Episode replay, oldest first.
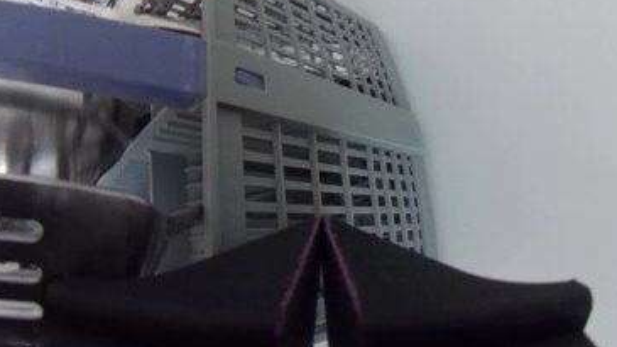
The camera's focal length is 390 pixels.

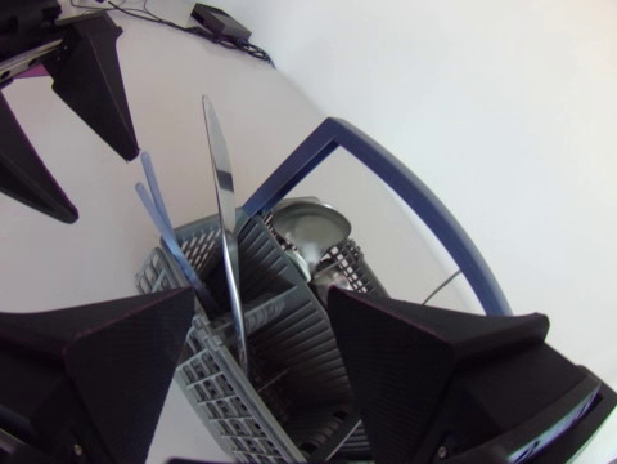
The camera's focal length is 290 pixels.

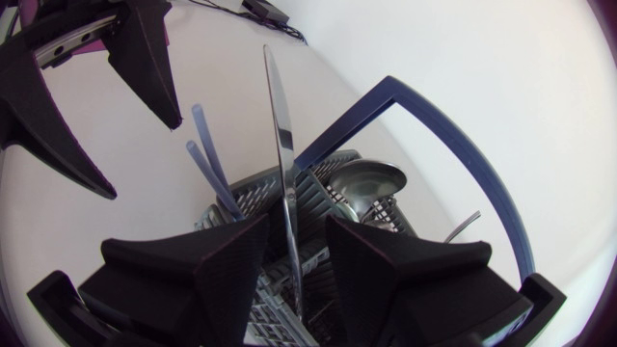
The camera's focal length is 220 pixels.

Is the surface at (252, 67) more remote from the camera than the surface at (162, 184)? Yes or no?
yes

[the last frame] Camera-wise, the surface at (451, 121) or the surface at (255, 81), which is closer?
The surface at (451, 121) sits closer.

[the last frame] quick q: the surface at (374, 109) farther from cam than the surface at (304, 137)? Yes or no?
no

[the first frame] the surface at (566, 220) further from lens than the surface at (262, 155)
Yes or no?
yes

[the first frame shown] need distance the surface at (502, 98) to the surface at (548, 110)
0.02 m

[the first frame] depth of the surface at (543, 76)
I'd say 0.14 m.

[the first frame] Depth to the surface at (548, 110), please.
Roughly 0.13 m.

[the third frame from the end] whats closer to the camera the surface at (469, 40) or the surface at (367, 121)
It looks like the surface at (367, 121) is nearer.

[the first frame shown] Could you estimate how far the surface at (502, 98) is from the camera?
Somewhere near 0.15 m.

